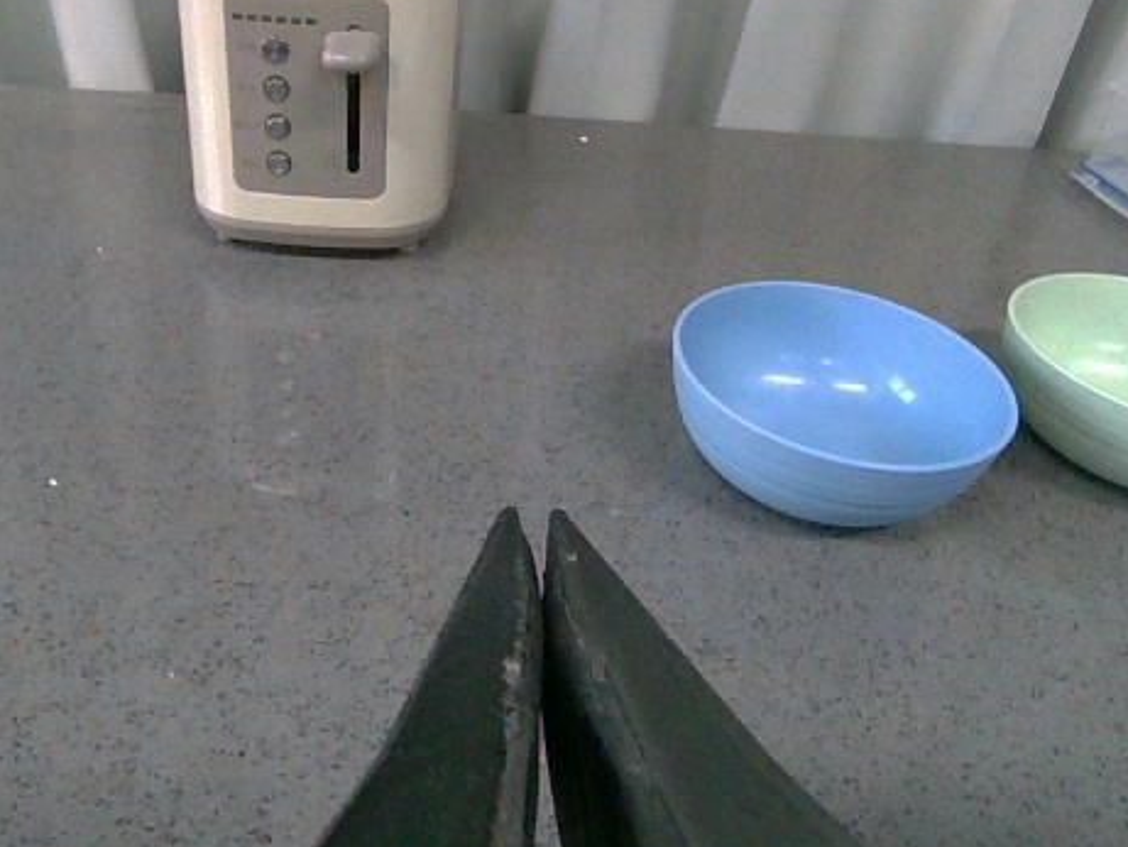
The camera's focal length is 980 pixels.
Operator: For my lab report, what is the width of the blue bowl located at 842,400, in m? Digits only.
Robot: 0.127
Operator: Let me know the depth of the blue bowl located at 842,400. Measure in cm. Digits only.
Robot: 44.2
